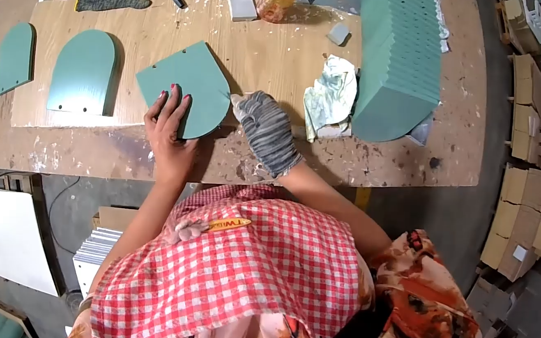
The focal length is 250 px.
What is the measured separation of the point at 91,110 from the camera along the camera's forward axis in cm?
38.1

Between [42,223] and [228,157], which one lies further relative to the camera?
[42,223]

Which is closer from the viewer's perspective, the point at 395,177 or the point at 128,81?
the point at 128,81

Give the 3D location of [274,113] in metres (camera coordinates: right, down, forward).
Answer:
(0.006, -0.083, 0.370)

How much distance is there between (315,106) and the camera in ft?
1.609

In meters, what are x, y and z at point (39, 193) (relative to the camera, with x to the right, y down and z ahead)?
(-1.421, 0.161, 1.062)

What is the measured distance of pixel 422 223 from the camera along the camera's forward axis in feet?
6.168

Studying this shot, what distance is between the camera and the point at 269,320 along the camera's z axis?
6.74 inches

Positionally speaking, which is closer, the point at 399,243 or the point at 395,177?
the point at 399,243

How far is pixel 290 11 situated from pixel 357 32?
0.170 meters

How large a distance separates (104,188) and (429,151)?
4.866 feet

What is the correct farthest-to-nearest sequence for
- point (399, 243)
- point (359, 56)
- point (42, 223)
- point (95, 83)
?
point (42, 223), point (359, 56), point (95, 83), point (399, 243)

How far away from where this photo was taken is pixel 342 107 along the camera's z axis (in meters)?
0.460

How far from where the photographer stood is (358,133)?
516 millimetres

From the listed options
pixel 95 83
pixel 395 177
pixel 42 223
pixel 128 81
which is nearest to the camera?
pixel 95 83

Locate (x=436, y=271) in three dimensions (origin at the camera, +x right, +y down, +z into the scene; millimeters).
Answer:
(205, 125, 242)

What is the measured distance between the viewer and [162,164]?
1.256 ft

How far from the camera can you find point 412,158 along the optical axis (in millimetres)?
611

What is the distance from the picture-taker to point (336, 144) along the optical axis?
1.734 ft

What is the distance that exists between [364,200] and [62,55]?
1.756m

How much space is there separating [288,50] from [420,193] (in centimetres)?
177.7

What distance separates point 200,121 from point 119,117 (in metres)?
0.170

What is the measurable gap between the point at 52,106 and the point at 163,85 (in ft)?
0.829
